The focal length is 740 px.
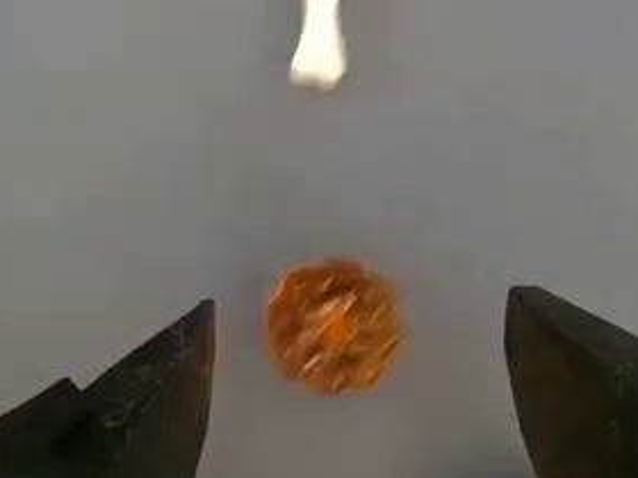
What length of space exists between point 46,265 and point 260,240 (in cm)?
3.9

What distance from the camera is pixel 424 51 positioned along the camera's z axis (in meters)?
0.136

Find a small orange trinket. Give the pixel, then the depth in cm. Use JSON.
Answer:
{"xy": [333, 328], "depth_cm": 12.7}

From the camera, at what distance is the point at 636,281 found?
0.144m

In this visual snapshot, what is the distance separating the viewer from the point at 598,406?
0.082 m

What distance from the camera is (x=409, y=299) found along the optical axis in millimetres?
138

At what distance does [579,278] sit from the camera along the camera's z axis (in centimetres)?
14.2

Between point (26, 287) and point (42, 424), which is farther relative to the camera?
point (26, 287)

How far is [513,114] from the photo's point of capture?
0.454 feet

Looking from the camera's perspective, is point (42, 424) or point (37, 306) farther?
point (37, 306)

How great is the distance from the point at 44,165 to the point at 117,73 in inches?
0.82

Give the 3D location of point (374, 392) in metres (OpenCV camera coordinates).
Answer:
(0.010, 0.028, 0.139)

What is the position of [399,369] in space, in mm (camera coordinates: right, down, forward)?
(15, 24, 139)

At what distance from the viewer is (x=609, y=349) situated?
86 mm

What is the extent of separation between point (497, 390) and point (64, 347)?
0.080 metres

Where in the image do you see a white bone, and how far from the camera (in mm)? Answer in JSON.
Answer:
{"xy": [322, 7], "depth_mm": 128}

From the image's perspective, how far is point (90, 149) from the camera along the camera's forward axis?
0.129 m
